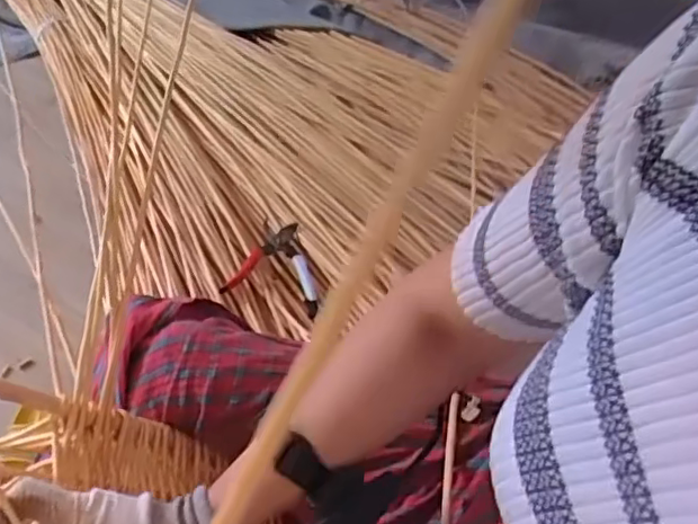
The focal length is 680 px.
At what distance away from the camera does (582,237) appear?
32.4 centimetres

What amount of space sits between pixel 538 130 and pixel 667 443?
4.117 feet

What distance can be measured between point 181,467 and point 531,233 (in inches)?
16.51

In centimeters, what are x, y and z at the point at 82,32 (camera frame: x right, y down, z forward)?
(-70.2, -60.7, 173.4)

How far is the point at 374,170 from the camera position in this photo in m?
1.318

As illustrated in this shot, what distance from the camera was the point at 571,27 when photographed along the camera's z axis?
1.933m

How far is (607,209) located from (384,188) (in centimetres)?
98.3

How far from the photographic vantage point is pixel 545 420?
304 mm

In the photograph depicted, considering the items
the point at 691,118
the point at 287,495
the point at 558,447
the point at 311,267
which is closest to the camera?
the point at 691,118

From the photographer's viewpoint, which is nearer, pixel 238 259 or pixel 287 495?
pixel 287 495

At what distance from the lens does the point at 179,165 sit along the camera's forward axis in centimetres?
134.6

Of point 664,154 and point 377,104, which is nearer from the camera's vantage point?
point 664,154

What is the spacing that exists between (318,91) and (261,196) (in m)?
0.349

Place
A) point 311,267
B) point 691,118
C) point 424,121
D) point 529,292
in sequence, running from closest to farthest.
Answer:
point 691,118 < point 529,292 < point 311,267 < point 424,121

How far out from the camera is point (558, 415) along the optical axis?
29.8cm

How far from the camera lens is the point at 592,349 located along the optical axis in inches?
11.58

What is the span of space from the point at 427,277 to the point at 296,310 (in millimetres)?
612

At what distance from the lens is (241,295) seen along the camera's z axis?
1.068m

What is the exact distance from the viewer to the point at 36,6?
5.934 feet

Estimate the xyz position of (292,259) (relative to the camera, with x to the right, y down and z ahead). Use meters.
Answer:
(-0.096, -0.004, 1.129)

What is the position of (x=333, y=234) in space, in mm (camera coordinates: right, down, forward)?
(-28, -47, 1192)

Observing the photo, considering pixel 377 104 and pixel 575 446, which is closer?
pixel 575 446

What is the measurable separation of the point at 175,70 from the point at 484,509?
1277 mm
